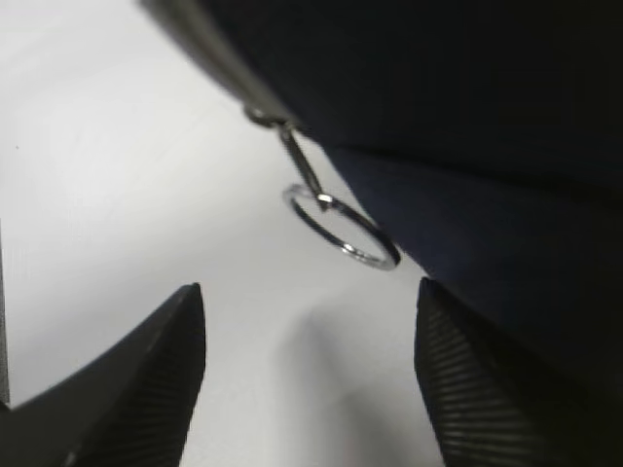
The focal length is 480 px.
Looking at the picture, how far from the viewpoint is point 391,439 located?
0.464 feet

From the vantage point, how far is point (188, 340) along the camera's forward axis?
0.340 feet

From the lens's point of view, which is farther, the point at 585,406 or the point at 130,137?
the point at 130,137

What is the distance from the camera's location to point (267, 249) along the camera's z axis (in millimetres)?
184

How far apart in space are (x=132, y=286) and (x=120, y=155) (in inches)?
2.85

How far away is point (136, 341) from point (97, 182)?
16.1 cm

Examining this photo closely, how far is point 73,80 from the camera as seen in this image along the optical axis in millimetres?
273

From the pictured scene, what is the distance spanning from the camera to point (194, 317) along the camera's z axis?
0.107m

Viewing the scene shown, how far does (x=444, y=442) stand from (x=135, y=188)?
17.1 centimetres

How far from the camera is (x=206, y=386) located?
0.544ft

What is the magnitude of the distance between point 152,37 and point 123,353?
230 mm

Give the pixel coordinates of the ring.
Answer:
(341, 229)

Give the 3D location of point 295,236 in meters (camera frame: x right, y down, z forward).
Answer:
(-0.007, 0.008, 0.183)

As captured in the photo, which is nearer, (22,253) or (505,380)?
(505,380)

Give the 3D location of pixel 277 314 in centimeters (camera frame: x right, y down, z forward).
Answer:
(-1.3, 3.5, 17.0)

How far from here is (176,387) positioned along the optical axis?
0.319 feet

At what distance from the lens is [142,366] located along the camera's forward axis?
0.267 feet

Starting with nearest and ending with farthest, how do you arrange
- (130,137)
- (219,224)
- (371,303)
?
(371,303) < (219,224) < (130,137)
